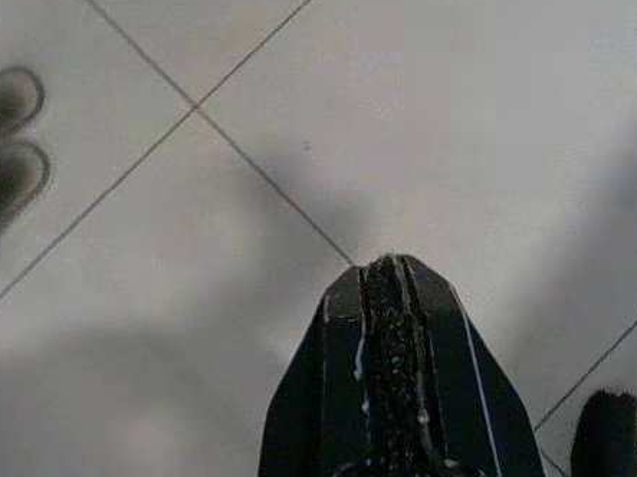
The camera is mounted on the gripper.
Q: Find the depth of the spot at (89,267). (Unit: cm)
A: In camera coordinates, the spot at (89,267) has a depth of 76.2 cm.
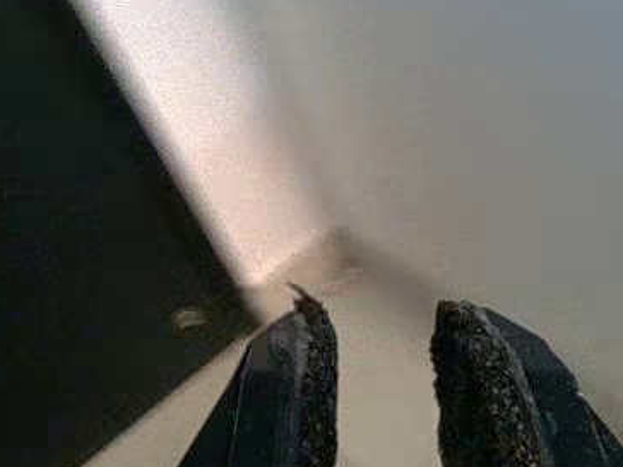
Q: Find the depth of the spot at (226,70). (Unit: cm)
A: In camera coordinates, the spot at (226,70) has a depth of 95.1 cm.
